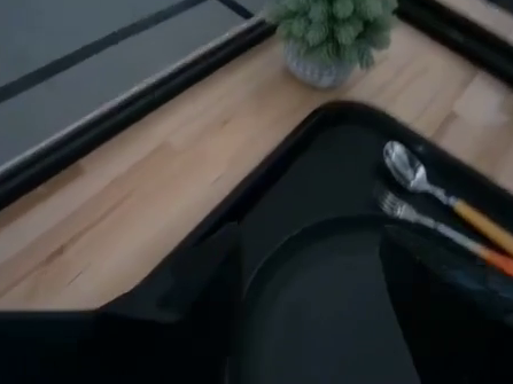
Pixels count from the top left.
Measure the gap from the fingertips to the plate at <317, 314>. -> 23 centimeters
